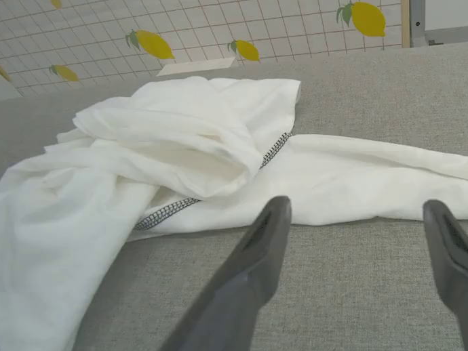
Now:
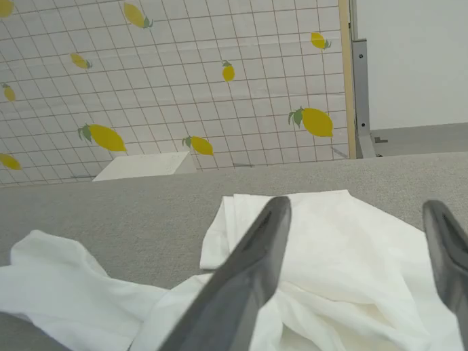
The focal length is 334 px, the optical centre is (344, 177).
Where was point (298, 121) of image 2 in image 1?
[347, 19]
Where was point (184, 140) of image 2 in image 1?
[230, 45]
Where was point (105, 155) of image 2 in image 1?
[154, 63]
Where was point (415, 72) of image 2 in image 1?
out of view
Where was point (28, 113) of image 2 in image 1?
[76, 21]
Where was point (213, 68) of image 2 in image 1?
out of view
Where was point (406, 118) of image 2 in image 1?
out of view
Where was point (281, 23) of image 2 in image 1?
out of view
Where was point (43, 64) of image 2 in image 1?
out of view
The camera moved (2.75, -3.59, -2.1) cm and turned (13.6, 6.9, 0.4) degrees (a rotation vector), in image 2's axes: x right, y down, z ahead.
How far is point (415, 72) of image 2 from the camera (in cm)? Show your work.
Same point in image 1: out of view, so can't triangulate
Estimated depth ≈ 101.4 cm
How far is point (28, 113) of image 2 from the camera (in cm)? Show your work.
Same point in image 1: (76, 21)
Lens distortion: too large to triangulate
Estimated depth ≈ 86.5 cm
